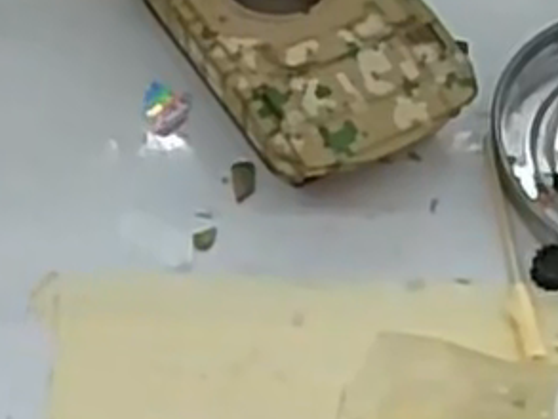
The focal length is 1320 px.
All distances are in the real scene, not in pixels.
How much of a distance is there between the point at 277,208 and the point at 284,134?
22 mm

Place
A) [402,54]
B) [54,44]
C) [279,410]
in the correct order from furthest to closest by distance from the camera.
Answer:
[54,44]
[402,54]
[279,410]

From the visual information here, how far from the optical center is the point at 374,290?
278 millimetres

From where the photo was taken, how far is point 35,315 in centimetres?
27.4

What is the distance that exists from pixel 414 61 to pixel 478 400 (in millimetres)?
91

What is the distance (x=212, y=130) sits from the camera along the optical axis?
0.993ft

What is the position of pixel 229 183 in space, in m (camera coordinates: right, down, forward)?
(-0.011, -0.006, 0.294)

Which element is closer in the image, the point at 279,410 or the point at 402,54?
the point at 279,410

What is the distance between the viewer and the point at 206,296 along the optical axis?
0.277 meters

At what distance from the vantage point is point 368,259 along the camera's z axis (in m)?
0.283

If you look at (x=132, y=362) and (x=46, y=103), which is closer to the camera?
(x=132, y=362)

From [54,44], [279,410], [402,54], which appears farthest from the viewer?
[54,44]

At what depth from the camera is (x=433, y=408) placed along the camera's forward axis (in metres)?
0.221

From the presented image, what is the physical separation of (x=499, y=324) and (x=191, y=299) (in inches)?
2.52

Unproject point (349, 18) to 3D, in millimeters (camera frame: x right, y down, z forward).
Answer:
(16, -43, 292)

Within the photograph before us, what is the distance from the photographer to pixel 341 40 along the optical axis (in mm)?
289

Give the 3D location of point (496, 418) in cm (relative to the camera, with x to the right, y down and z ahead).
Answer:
(3.6, 3.5, 22.2)

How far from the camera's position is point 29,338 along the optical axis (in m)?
0.271

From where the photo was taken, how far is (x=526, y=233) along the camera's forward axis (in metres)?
0.283

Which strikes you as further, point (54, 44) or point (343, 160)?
point (54, 44)

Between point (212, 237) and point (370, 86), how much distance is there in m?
0.047

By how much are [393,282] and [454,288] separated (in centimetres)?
1.3

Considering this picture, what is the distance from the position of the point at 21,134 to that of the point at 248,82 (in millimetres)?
58
